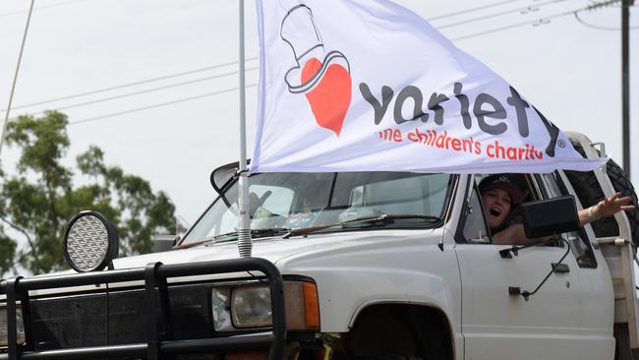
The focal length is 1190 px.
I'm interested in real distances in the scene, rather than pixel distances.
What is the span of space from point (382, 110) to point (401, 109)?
0.10m

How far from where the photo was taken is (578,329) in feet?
22.5

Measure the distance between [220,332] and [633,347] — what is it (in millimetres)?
3013

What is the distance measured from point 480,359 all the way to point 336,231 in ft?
3.22

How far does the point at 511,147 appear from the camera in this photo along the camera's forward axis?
6.09m

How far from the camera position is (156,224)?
121ft

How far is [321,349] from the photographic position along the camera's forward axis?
17.4ft

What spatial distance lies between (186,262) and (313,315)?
2.34 feet

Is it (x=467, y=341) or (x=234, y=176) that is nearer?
(x=467, y=341)

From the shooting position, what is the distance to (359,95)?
6.14 metres

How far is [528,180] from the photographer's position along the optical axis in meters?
7.20

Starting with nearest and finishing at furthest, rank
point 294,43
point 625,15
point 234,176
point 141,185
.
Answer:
point 294,43
point 234,176
point 625,15
point 141,185

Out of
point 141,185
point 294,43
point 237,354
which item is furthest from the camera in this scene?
point 141,185

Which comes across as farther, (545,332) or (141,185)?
(141,185)

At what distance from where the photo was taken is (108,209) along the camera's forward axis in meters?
33.9

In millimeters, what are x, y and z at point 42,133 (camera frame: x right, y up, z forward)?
(-7634, 1288, 32906)

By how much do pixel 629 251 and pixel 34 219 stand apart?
27161 mm

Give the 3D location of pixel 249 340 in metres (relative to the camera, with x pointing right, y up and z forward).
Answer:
(-0.30, -0.70, 5.17)

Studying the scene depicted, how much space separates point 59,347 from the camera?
18.7 feet

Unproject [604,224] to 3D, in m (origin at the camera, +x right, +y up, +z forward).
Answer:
(1.84, -0.29, 7.69)

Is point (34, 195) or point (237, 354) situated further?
point (34, 195)

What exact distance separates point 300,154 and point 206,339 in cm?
115

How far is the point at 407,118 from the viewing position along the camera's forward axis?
6.08 meters
